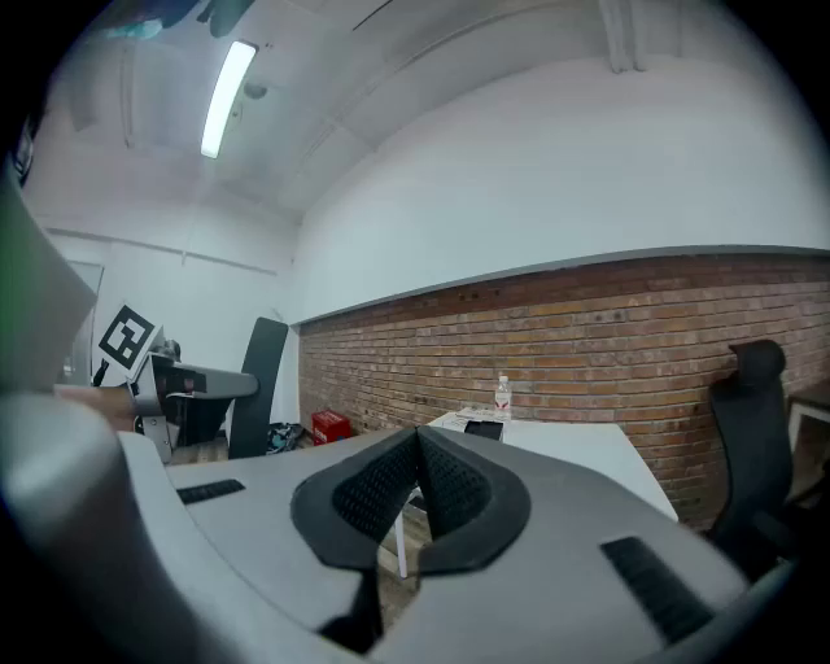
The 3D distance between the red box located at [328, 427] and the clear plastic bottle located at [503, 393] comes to 129.9 centimetres.
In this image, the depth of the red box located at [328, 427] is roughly 134.6 centimetres.
